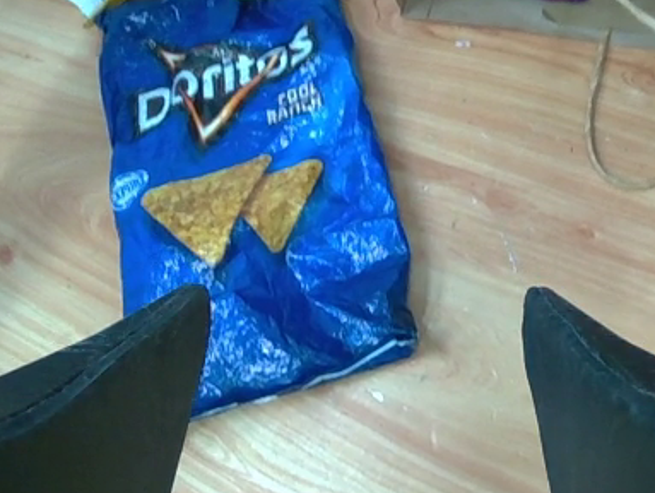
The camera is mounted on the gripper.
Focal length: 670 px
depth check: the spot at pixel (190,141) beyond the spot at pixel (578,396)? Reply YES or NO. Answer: YES
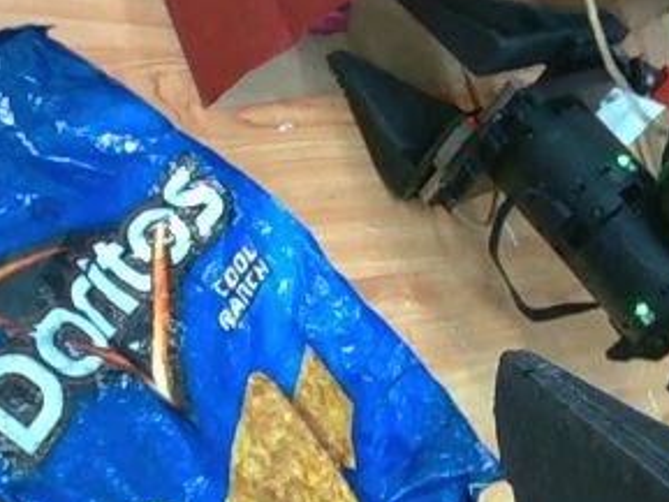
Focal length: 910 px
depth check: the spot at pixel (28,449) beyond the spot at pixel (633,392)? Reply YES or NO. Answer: NO
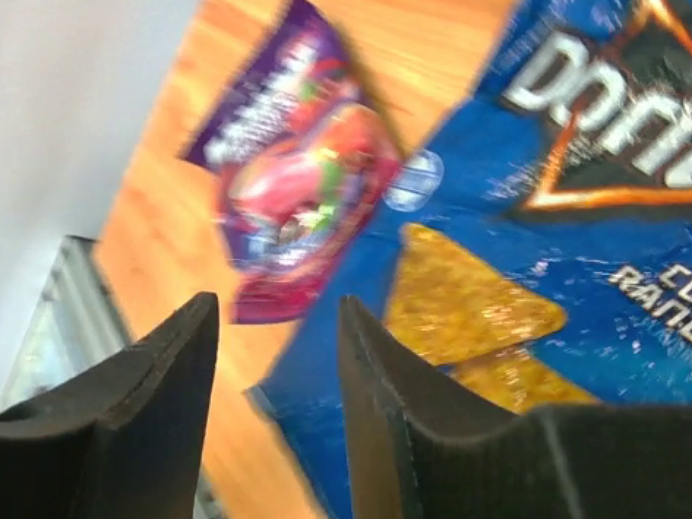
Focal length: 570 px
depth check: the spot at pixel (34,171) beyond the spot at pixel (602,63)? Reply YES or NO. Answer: YES
